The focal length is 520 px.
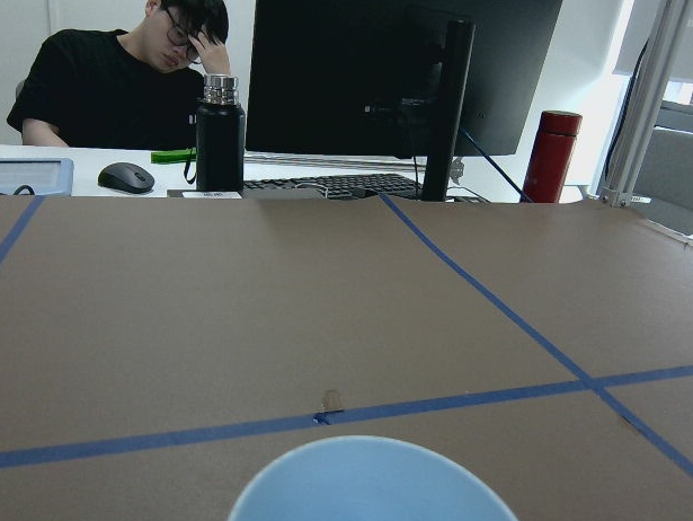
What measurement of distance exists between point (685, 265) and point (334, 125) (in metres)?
0.484

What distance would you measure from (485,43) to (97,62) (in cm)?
89.5

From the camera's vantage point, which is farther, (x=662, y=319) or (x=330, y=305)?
(x=662, y=319)

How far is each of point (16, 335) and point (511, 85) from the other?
817 millimetres

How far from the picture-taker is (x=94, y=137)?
4.093 ft

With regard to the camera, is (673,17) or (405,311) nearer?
(405,311)

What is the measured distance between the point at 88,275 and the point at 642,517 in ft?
1.299

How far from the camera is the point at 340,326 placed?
14.98 inches

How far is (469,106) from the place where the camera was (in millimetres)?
858

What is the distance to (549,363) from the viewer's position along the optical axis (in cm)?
36.6

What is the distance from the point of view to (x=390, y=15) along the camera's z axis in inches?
28.41

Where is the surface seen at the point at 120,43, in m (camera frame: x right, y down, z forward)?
(-0.534, -0.512, 1.227)

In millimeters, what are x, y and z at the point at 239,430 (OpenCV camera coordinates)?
(-56, 89, 272)

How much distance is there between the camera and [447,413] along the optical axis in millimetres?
304

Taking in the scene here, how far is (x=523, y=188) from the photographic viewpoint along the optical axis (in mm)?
887

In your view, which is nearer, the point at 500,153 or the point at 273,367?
the point at 273,367

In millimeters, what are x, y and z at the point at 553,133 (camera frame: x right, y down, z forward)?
(330, -202, 825)

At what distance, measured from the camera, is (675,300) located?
1.625 ft

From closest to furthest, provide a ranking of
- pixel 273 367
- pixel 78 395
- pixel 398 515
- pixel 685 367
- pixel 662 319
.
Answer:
1. pixel 398 515
2. pixel 78 395
3. pixel 273 367
4. pixel 685 367
5. pixel 662 319

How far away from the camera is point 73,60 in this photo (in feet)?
3.927

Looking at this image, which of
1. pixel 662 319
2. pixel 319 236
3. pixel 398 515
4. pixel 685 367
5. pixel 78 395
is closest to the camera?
pixel 398 515

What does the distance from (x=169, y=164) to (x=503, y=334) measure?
916 mm

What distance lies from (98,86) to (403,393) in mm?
1193
